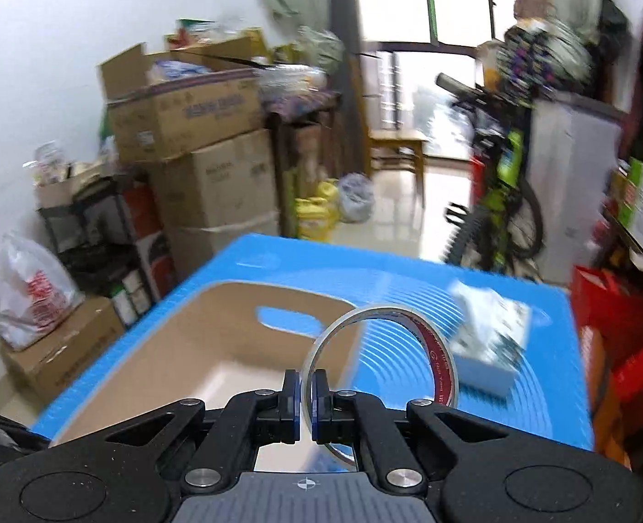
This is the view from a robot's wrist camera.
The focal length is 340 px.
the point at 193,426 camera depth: 7.4 centimetres
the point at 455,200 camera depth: 217.1 centimetres
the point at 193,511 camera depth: 4.2 centimetres
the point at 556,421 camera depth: 29.8 centimetres
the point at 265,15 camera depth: 162.1 centimetres
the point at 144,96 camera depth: 76.1 centimetres
